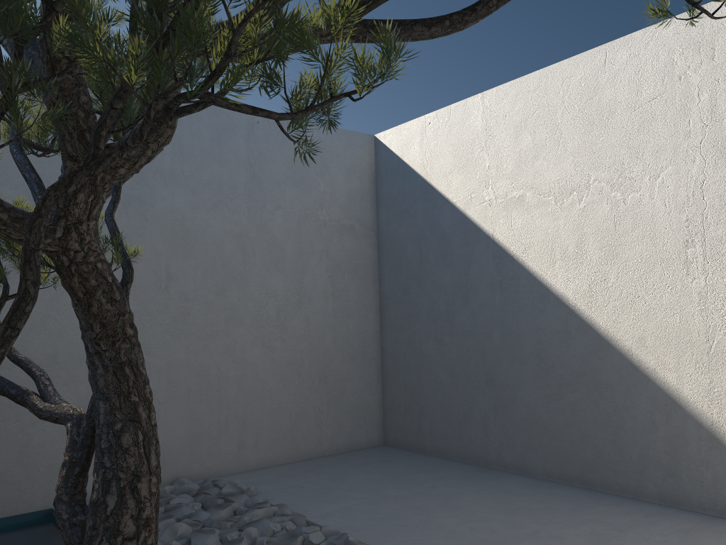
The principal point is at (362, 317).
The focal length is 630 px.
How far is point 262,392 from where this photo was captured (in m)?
4.85

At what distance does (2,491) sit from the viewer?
3.75 metres

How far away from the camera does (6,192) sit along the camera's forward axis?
12.5 feet

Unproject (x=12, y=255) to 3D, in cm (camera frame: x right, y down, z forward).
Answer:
(-91, -16, 162)

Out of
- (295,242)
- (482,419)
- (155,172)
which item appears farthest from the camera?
(295,242)

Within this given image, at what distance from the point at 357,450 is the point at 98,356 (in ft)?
13.6

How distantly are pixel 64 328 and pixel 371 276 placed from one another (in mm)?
2538

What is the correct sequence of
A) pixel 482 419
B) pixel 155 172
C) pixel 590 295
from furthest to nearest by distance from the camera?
pixel 482 419 → pixel 155 172 → pixel 590 295

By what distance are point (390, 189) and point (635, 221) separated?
2272 millimetres

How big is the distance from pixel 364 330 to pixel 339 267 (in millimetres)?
593

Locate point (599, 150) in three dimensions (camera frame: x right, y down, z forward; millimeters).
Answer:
(1462, -1033, 3877)

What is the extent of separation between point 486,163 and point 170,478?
319cm

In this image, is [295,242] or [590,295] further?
[295,242]

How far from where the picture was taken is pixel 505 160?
4.44 meters

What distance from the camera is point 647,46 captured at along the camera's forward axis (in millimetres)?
3620

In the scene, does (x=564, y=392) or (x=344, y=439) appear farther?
(x=344, y=439)

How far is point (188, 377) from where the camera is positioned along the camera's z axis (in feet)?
14.7

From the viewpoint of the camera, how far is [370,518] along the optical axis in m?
3.53

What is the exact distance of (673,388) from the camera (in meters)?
3.55

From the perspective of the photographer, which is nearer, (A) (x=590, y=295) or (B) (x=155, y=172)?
(A) (x=590, y=295)

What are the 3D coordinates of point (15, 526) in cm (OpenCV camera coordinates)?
(-207, 124, 374)

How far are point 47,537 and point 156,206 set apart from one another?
7.23 ft

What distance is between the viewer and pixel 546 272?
13.8 ft
